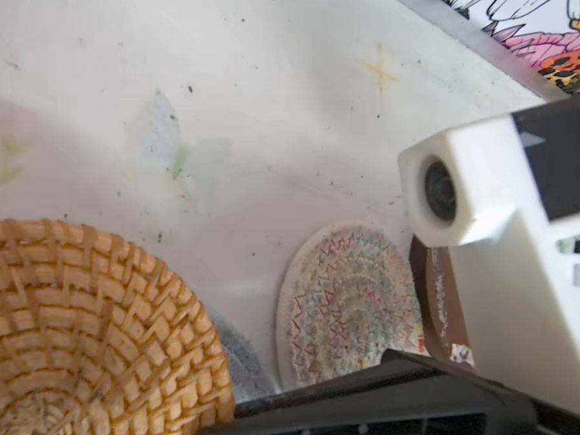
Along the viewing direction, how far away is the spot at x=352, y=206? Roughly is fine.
Estimated at 25 centimetres.

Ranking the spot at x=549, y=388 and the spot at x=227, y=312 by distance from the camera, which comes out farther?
Probably the spot at x=227, y=312.

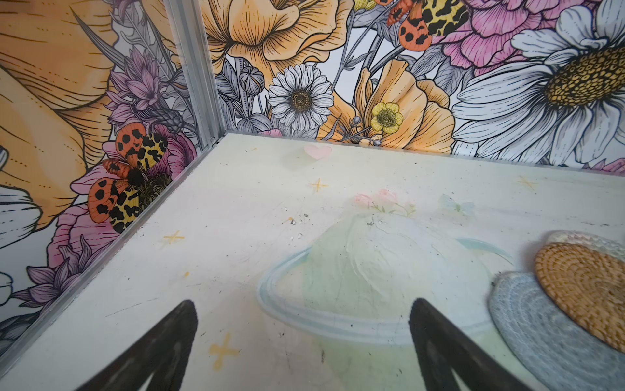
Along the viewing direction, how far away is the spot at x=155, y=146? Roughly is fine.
Estimated at 36 centimetres.

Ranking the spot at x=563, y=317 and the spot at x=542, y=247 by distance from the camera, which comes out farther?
Probably the spot at x=542, y=247.

